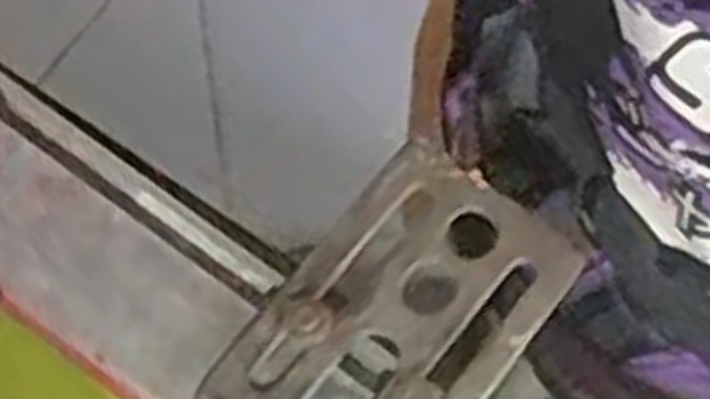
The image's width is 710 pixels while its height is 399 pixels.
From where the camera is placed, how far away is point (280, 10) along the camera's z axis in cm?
143.3

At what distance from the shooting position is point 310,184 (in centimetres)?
135.5

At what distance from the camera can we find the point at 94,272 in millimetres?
313

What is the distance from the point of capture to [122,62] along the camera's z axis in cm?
141.4

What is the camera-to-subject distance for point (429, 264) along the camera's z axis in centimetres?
30.4

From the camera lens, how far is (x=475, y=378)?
0.292 metres

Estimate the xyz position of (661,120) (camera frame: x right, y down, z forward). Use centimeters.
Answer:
(6.3, -1.6, 27.1)

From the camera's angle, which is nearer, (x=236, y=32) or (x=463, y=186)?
(x=463, y=186)

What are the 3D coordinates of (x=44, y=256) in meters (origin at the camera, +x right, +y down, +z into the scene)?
(-0.070, 0.013, 0.315)

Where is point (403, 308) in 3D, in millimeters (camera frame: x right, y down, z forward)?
(11, 24, 300)

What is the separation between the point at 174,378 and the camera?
302 mm

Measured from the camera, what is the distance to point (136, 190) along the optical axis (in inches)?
12.90

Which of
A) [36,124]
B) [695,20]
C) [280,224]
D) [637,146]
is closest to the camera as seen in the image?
[695,20]

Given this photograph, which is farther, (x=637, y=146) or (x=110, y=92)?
(x=110, y=92)

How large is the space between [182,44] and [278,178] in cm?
18.4

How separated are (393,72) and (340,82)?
5.7 cm

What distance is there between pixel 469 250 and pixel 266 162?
107.9 centimetres

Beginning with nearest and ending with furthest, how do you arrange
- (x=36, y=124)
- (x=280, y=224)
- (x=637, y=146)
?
(x=637, y=146) → (x=36, y=124) → (x=280, y=224)

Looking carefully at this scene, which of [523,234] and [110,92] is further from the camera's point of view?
[110,92]

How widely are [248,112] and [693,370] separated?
1080 mm

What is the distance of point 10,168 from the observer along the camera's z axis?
0.322 meters

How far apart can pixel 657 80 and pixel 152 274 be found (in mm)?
125

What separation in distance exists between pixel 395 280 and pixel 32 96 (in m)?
0.101
